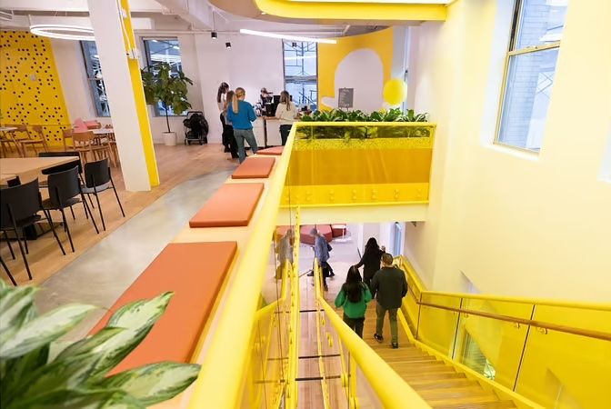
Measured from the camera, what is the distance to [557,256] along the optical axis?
3.21 m

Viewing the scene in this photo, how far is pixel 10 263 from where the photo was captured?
2248 mm

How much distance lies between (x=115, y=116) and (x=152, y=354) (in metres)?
5.77

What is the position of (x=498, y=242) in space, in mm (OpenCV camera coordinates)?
(2484, 485, 4277)

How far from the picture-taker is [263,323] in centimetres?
125

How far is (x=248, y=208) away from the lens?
9.72 feet

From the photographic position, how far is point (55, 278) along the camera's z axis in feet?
9.89

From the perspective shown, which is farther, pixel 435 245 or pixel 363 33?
pixel 363 33

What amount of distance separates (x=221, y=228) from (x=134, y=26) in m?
10.9

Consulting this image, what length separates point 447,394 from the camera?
3.39 metres

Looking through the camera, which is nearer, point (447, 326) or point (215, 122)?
point (447, 326)

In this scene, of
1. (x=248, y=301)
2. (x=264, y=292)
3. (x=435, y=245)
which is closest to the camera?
(x=248, y=301)

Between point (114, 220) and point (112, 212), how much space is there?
0.42 m

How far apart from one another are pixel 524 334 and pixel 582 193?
4.74 ft

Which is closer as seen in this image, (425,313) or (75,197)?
(75,197)

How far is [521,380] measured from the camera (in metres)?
3.24

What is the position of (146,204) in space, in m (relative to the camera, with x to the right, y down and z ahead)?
(-2.54, 0.01, 5.33)

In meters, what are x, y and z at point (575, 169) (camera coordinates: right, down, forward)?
(2.41, -0.31, 2.98)

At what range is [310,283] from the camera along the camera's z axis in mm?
9203

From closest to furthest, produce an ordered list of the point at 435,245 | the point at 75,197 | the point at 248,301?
the point at 248,301, the point at 75,197, the point at 435,245

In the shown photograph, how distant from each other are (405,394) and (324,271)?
8.75 meters

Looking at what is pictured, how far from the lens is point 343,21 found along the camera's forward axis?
5637 millimetres

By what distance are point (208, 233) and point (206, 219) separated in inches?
7.6
